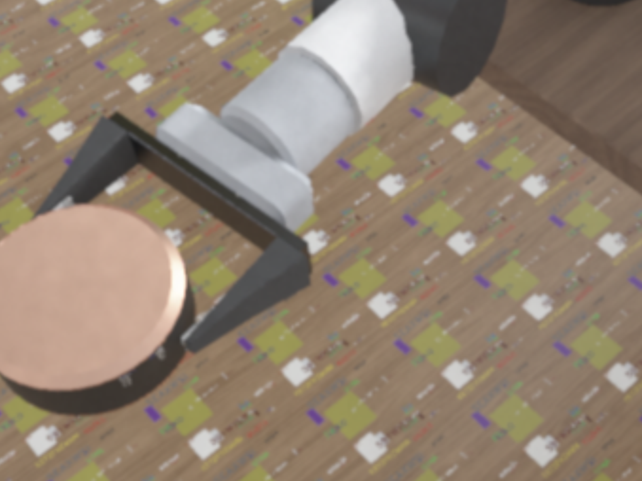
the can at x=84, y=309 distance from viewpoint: 40 centimeters.
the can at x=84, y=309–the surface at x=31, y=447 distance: 122 centimeters.
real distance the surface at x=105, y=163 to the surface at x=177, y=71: 157 centimeters.
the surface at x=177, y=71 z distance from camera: 199 centimeters.
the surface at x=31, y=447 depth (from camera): 154 centimeters.
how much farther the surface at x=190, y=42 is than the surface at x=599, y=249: 41 centimeters.
